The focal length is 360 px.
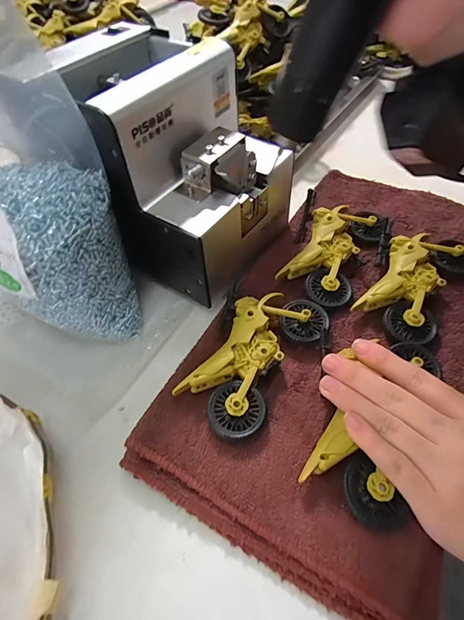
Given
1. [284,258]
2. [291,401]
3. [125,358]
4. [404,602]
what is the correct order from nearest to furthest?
1. [404,602]
2. [291,401]
3. [125,358]
4. [284,258]

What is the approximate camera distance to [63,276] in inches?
9.06

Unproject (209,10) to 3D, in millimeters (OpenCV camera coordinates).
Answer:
(-26, -347, 417)

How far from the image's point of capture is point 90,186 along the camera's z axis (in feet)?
0.758

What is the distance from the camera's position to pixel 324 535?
0.194 metres

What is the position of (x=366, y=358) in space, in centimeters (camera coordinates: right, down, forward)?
(8.6, 3.1, 22.9)

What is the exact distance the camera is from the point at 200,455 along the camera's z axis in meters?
0.224

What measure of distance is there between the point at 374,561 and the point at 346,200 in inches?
12.12

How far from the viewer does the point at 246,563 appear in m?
0.195

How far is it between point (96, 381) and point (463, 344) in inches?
10.44

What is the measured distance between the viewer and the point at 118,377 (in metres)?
0.260

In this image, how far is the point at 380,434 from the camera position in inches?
7.93

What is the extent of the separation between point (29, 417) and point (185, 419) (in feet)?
0.314

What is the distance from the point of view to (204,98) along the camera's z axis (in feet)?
0.852

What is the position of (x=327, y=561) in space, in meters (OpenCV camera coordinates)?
(0.050, 0.131, 0.187)

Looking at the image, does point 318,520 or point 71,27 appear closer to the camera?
point 318,520

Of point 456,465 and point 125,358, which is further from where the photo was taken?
point 125,358

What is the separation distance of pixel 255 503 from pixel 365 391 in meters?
0.092

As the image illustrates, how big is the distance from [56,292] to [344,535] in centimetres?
22.5

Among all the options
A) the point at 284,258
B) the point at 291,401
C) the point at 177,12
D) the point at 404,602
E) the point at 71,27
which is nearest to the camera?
the point at 404,602

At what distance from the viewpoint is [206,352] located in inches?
10.31

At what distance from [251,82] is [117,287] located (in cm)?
30.4

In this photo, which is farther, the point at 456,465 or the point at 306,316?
the point at 306,316
